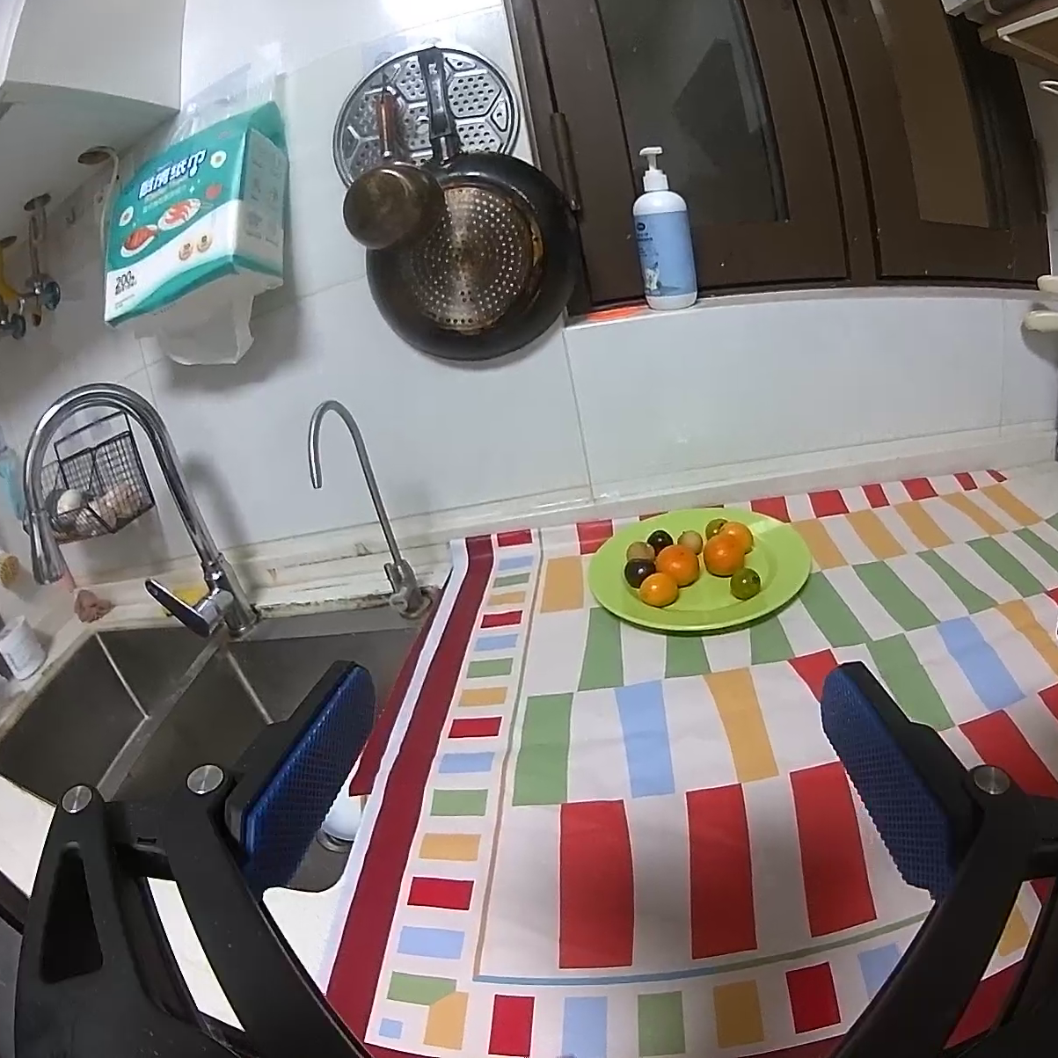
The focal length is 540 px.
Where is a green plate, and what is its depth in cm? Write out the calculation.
Position in the image: (781, 571)
Endpoints: (586, 576), (812, 565)
Size in pixels = sqrt((812 - 586)**2 + (576 - 565)**2) = 226 px
True size ~ 22.1 cm
Distance from the camera = focal length * true size / size in pixels = 540 * 22.1 / 226 = 52.8 cm
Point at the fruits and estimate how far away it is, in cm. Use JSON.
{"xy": [680, 566], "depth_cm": 50.1}
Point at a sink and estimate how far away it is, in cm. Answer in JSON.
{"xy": [192, 707], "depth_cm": 47.1}
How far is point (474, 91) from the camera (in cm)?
43.7
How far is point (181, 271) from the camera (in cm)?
38.9
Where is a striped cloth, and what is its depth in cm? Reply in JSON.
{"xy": [693, 795], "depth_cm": 30.4}
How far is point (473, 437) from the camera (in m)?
0.608
